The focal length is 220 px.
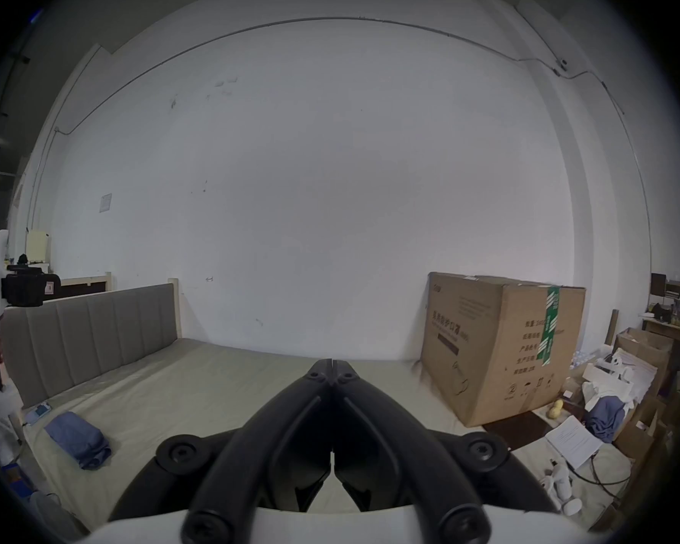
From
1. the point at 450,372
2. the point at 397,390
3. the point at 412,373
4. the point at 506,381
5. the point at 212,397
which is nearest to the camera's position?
the point at 506,381

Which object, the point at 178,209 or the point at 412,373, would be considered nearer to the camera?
the point at 412,373

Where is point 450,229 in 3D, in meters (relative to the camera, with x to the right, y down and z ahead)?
(0.617, -0.234, 1.099)

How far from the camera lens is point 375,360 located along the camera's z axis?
111.3cm

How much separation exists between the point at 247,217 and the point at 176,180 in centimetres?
67.0

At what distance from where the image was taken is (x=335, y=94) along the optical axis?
1.062 metres

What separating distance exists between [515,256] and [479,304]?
83.3 centimetres

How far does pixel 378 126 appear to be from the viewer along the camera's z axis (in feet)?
3.512

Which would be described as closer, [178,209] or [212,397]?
[212,397]

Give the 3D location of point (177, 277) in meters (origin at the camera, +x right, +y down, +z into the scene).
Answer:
(-1.039, 0.037, 1.133)

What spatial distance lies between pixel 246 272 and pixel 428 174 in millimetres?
1161

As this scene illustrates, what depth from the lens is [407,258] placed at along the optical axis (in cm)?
111.6

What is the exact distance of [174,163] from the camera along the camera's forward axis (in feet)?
3.602

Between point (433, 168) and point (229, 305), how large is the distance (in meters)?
1.416

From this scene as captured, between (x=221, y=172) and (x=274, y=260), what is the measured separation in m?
0.657

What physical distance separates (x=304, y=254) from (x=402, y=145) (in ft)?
2.736

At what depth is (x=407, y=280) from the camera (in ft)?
3.685

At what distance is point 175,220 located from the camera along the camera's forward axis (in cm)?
111.7

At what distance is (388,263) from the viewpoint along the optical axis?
1.119 metres

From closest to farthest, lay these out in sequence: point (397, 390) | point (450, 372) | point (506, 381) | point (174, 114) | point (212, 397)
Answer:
point (506, 381), point (212, 397), point (450, 372), point (397, 390), point (174, 114)

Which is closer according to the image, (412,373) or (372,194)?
(412,373)

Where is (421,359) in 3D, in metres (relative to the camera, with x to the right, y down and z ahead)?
(0.461, 0.490, 1.104)

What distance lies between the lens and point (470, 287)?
69.5cm
